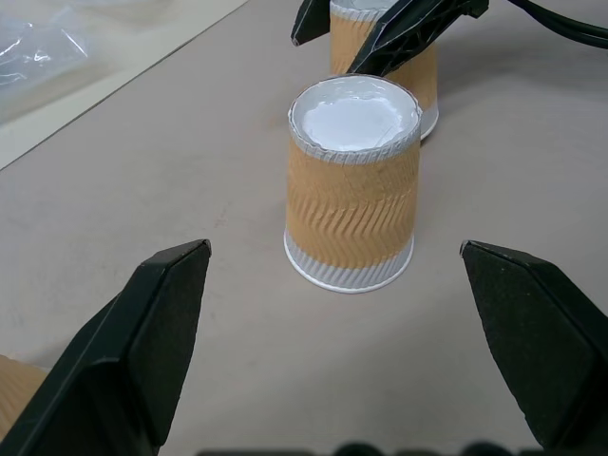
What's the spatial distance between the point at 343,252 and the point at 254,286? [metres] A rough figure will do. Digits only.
0.06
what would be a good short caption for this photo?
robot grippers around upside-down paper cups
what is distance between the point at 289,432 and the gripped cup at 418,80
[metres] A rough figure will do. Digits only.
0.20
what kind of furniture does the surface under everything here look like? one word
table
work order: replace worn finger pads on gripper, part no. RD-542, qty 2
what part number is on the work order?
RD-542
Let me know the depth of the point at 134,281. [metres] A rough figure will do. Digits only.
0.07
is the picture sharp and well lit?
it's fairly clear with soft, even light, though the image is a little grainy and low-res.
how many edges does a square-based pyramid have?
a square-based pyramid has eight edges, four around the base and four going up to the tip.
